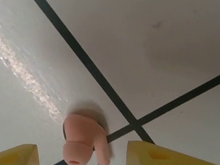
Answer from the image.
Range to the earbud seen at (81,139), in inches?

around 5 in

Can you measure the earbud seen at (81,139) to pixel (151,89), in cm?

around 4 cm

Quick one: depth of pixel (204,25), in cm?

around 12 cm

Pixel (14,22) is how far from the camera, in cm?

around 11 cm

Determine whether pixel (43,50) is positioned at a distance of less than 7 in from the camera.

yes

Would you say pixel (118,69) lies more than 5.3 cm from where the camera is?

yes

